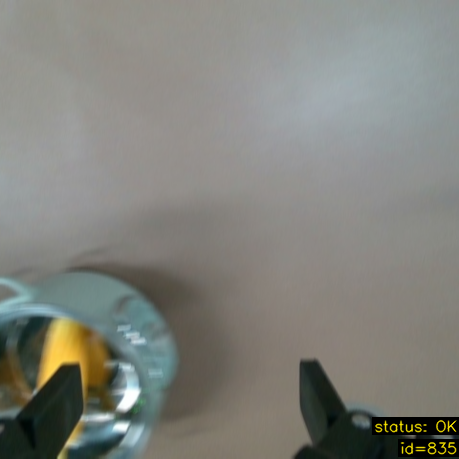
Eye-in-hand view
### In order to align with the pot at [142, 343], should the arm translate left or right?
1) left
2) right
1

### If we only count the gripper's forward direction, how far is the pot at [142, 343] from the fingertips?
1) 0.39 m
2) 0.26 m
2

